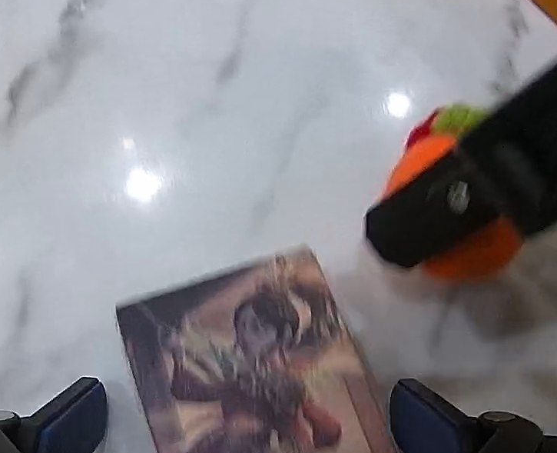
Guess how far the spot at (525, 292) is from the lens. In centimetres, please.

Around 18.1 cm.

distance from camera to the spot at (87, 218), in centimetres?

That's 18.1 cm.

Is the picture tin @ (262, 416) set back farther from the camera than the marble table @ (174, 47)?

Nope

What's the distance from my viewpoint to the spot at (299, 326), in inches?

I'd say 5.7 in.

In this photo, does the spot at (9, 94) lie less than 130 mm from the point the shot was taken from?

Nope

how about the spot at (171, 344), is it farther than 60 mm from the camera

Yep

